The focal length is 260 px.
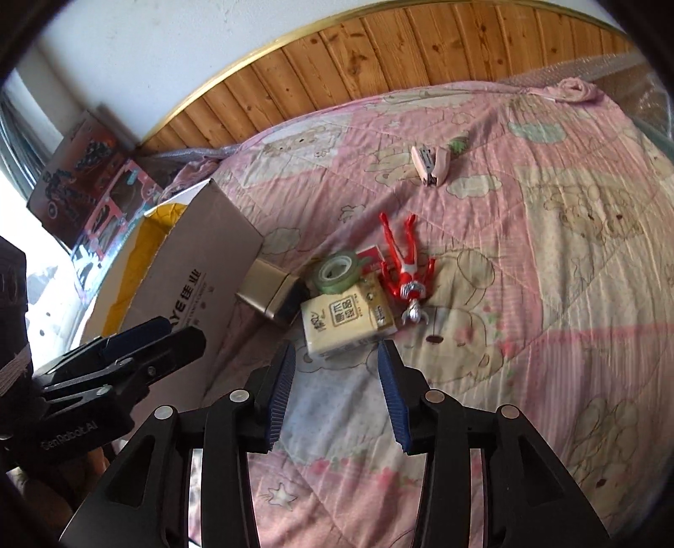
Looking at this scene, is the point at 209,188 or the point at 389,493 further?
the point at 209,188

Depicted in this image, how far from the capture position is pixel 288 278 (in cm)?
23.5

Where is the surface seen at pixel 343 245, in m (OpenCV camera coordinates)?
(0.010, -0.036, 0.279)

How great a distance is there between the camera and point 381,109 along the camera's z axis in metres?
0.453

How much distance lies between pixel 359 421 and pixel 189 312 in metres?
0.202

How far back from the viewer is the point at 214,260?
0.913 ft

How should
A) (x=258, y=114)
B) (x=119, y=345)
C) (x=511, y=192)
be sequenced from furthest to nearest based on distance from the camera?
(x=258, y=114)
(x=511, y=192)
(x=119, y=345)

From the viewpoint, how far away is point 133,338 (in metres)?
0.143

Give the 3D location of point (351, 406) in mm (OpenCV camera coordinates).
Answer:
(14, 103, 193)

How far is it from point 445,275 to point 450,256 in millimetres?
23

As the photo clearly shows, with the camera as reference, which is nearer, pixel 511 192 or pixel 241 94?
pixel 511 192

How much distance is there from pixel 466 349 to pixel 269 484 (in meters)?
0.207

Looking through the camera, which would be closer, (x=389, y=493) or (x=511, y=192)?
(x=389, y=493)

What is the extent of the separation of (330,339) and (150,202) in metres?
0.748

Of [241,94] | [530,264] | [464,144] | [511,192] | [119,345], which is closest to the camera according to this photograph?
[119,345]

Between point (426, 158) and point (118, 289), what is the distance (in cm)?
51.2

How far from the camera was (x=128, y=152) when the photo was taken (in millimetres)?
647

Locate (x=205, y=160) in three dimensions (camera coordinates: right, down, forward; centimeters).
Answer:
(-39.4, -36.5, 66.8)

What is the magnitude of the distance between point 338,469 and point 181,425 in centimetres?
15.4

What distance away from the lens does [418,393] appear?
7.9cm

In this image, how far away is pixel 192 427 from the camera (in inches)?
2.56

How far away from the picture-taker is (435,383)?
0.581ft

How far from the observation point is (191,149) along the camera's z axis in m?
0.677
